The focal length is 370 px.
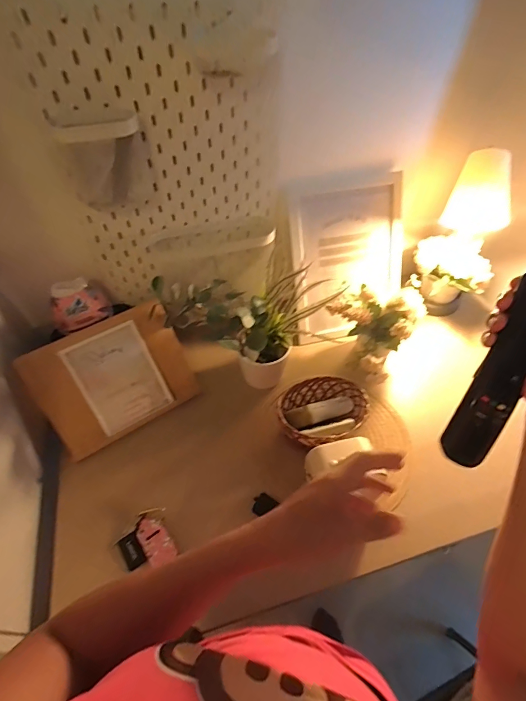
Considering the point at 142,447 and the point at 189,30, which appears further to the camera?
the point at 142,447

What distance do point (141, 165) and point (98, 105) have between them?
9.0 cm

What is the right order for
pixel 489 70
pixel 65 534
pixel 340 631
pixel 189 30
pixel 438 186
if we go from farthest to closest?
1. pixel 340 631
2. pixel 438 186
3. pixel 489 70
4. pixel 65 534
5. pixel 189 30

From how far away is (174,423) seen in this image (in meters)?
0.695

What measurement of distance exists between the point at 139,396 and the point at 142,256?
0.265 metres

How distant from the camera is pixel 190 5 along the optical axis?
0.442 meters

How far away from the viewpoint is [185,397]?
0.709 m

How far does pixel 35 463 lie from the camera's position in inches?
23.99

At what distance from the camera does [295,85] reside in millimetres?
540

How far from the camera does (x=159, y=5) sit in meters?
0.434

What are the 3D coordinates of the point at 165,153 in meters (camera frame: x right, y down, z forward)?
(-0.151, -0.305, 0.566)

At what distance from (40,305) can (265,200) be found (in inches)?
19.15

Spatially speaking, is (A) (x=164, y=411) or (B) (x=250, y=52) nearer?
(B) (x=250, y=52)

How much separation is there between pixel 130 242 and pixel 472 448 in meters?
0.618

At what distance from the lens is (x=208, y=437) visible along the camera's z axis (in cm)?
68.3

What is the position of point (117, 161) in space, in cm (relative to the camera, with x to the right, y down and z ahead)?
(-21.0, -27.4, 52.9)

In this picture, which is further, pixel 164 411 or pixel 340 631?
pixel 340 631

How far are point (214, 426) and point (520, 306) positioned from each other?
52.4 cm

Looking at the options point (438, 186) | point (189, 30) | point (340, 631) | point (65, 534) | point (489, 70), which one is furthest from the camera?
point (340, 631)

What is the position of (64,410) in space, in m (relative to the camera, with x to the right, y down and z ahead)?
(-0.336, 0.102, 0.618)

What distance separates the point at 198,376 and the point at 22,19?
21.69 inches

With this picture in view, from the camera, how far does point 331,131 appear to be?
0.617m

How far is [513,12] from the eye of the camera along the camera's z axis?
23.72 inches
